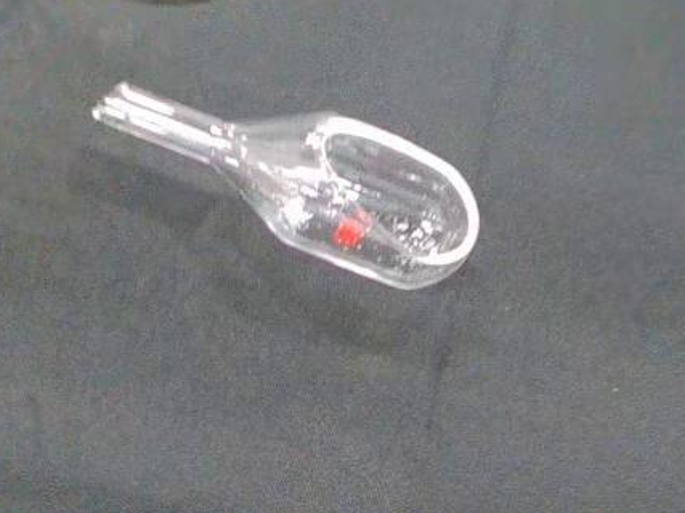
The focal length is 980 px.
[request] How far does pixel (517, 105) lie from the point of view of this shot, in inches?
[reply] Approximately 12.3 in.
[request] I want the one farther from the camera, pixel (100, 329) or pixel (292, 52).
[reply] Pixel (292, 52).
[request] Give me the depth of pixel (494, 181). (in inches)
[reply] Approximately 11.5 in.
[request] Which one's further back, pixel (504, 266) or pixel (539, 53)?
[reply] Pixel (539, 53).
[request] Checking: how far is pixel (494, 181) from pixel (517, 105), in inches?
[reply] Approximately 1.4 in.
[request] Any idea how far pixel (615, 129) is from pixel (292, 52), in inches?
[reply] Approximately 4.1 in.
